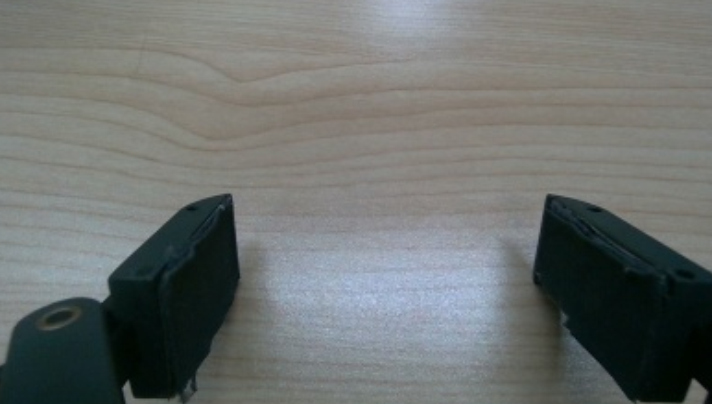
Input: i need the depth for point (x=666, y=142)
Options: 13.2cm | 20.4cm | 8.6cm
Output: 13.2cm
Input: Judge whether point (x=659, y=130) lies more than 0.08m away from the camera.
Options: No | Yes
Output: Yes
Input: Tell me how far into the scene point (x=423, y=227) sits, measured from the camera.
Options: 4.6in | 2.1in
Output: 4.6in
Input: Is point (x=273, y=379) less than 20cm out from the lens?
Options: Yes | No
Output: Yes
